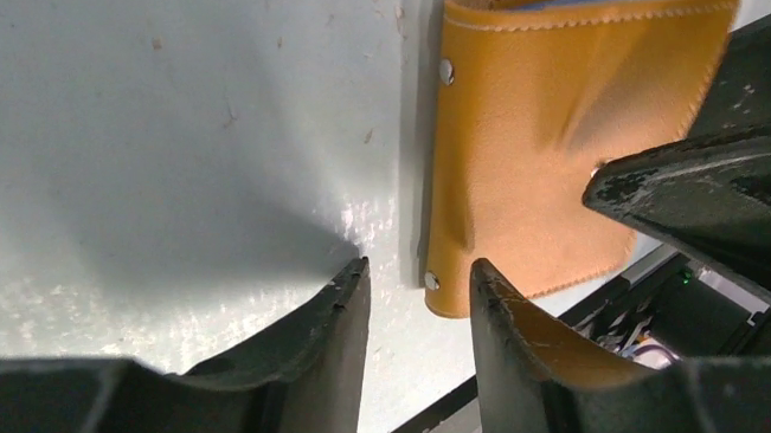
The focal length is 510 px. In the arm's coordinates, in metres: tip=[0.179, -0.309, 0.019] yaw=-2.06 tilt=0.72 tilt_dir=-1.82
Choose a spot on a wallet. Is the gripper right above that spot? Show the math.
Wallet: at (577, 65)
Going straight down, the gripper lands at: (390, 247)
Offset right in the image ≈ 0.039 m
Offset up in the image ≈ 0.056 m
Image right, in the arm's axes = (cos(yaw), sin(yaw)) = (cos(-2.06), sin(-2.06)) = (-0.470, -0.883)
Image up, in the arm's axes = (-sin(yaw), cos(yaw)) = (0.883, -0.470)
Move = offset right × image right + offset up × image up = 0.039 × (-0.470, -0.883) + 0.056 × (0.883, -0.470) = (0.031, -0.061) m
New position = tip + move = (0.179, -0.309) + (0.031, -0.061) = (0.210, -0.370) m
Distance to move = √(0.031² + (-0.061)²) = 0.068 m
Lined up (within 0.02 m)? 0.068 ≥ 0.02, so no
